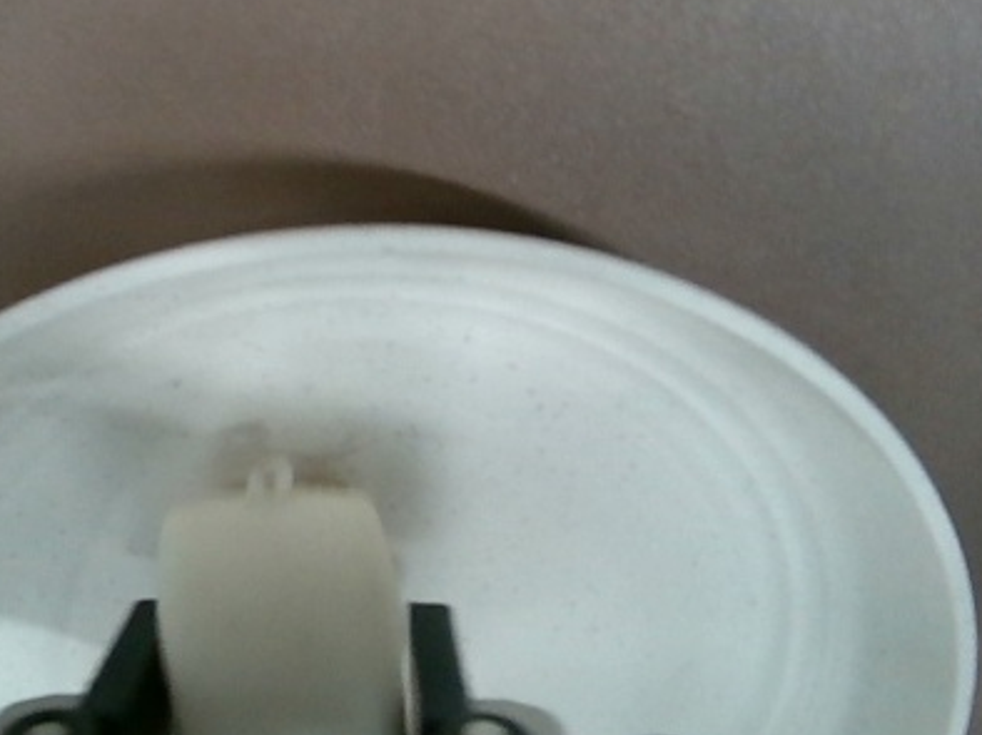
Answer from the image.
Measured from the fingertips, the bun is four centimetres away.
